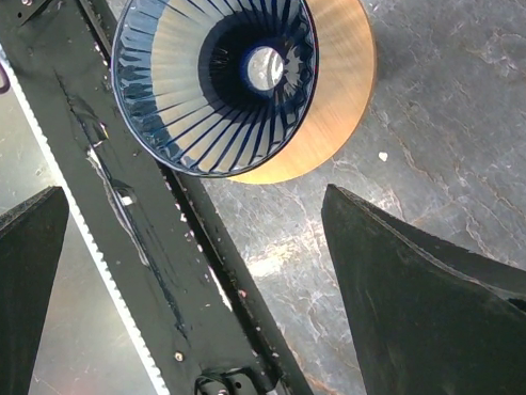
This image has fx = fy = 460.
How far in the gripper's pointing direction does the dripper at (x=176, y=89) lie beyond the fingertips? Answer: Approximately 9.3cm
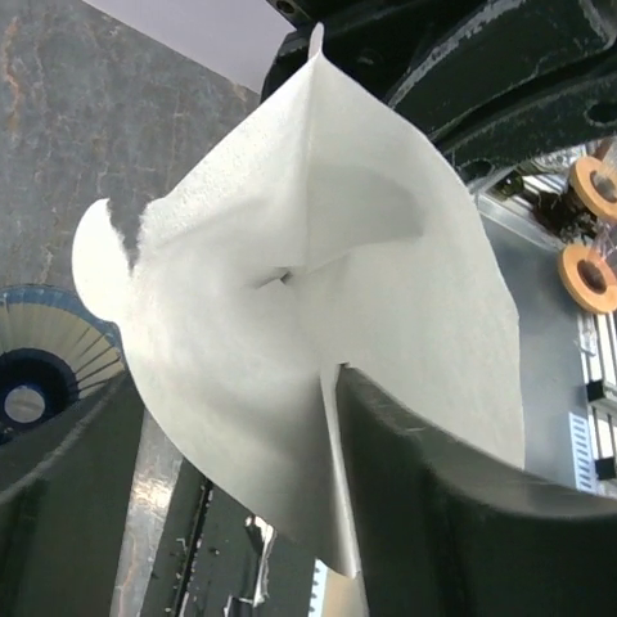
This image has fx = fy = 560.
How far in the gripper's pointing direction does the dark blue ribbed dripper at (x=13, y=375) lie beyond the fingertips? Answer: Approximately 10.4cm
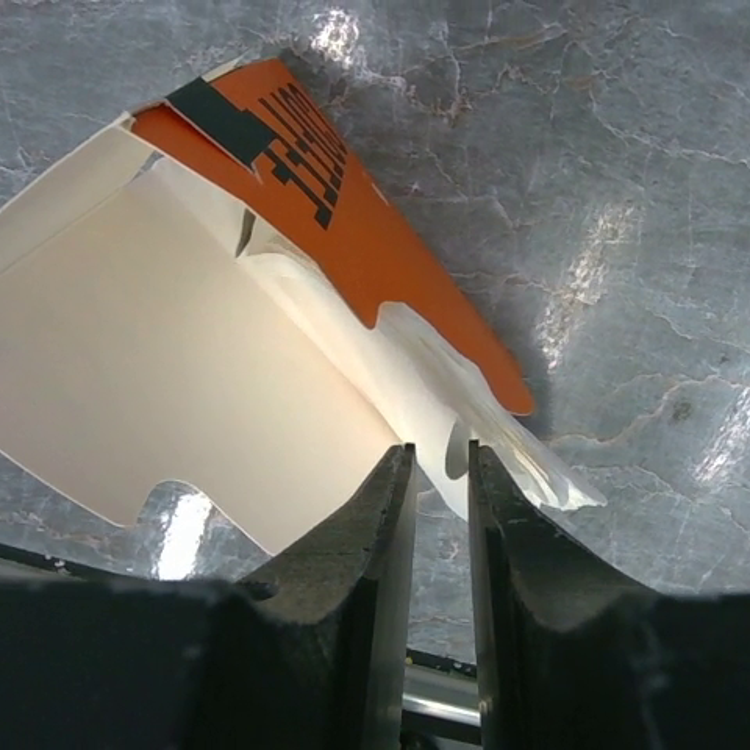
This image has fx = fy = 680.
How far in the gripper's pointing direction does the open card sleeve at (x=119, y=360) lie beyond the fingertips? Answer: Approximately 1.4cm
